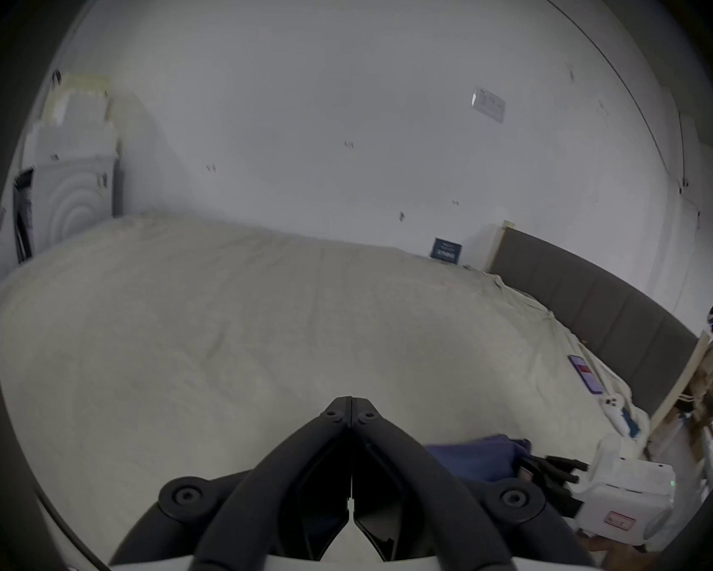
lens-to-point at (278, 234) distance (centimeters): 92
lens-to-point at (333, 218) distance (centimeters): 111
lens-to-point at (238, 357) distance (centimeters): 30
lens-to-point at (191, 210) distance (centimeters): 98
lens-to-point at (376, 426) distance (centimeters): 8
